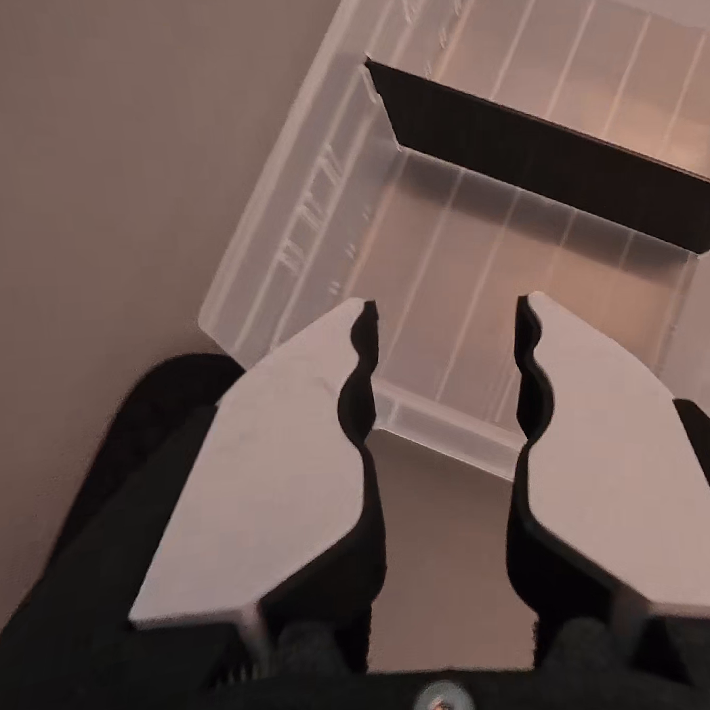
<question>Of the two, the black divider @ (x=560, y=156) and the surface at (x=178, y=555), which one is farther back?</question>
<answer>black divider @ (x=560, y=156)</answer>
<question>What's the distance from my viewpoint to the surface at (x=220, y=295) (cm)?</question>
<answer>22.2</answer>
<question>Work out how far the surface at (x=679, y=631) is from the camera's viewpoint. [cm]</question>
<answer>5.6</answer>
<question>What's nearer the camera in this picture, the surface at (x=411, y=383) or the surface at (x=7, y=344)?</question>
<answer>surface at (x=411, y=383)</answer>
